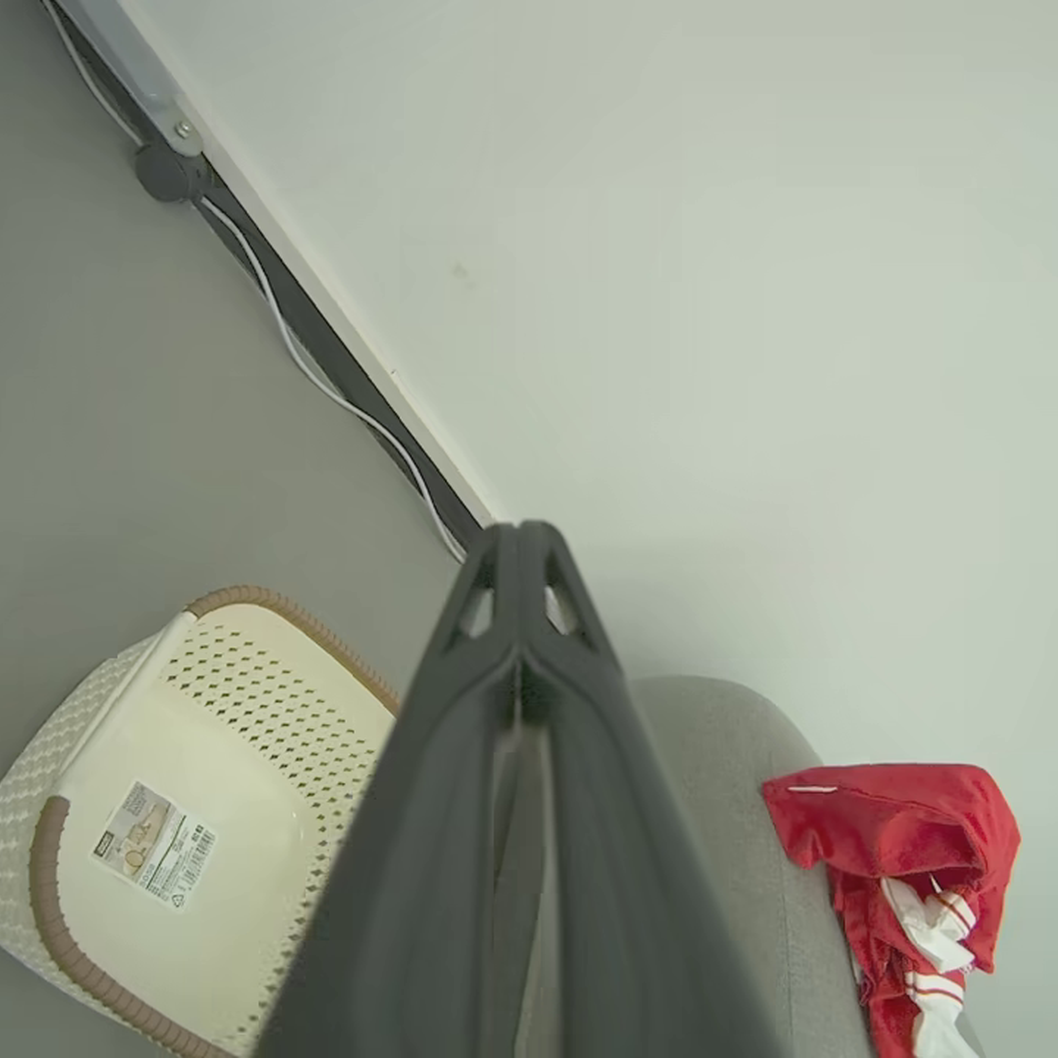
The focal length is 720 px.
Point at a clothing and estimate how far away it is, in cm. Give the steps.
Location: (908, 825)
Edge pixels: (845, 930), (1016, 851)
Apparent size = √((1016 - 845)² + (930 - 851)²) = 188 px
Physical size ≈ 13.7 cm
Depth = focal length · physical size / apparent size = 720 · 13.7 / 188 = 52.5 cm
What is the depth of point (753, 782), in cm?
60.0
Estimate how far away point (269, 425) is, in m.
0.633
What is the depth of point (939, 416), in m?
0.606
